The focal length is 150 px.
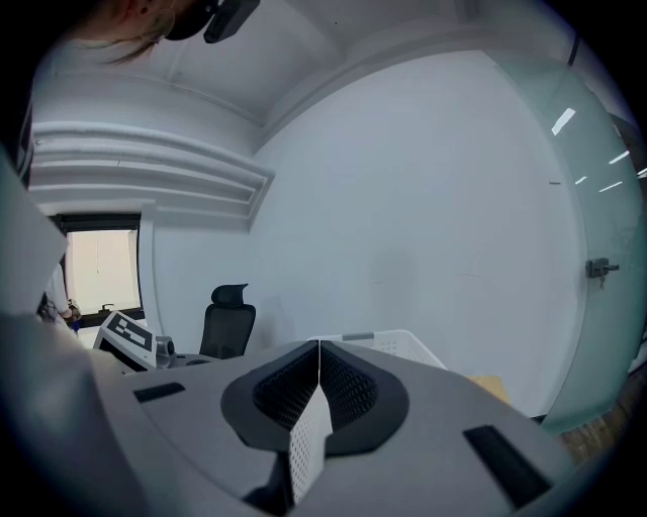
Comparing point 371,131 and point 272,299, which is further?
point 272,299

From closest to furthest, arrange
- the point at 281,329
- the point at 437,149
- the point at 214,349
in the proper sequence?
the point at 437,149
the point at 214,349
the point at 281,329

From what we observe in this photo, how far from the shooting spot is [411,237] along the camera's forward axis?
67.2 cm

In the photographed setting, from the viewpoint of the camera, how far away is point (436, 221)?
601 mm

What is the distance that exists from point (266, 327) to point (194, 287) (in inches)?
30.37

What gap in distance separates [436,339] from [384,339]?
1.718 feet

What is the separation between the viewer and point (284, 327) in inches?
48.99

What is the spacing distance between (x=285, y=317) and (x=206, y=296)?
29.66 inches

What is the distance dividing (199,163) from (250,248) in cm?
91.1

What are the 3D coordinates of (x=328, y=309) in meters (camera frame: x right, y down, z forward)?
(0.035, 0.307, 0.975)

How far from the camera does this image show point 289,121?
121.1 cm

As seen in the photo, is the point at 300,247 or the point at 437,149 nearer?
the point at 437,149

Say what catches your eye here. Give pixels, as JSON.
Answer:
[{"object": "frosted glass partition", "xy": [607, 253]}]

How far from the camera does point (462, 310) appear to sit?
1.779ft

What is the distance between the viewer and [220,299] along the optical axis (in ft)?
3.138

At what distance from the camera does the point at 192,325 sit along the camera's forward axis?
1046 mm

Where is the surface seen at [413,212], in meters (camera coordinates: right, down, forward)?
(0.442, -0.244, 0.657)

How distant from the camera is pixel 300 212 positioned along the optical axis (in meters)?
1.067
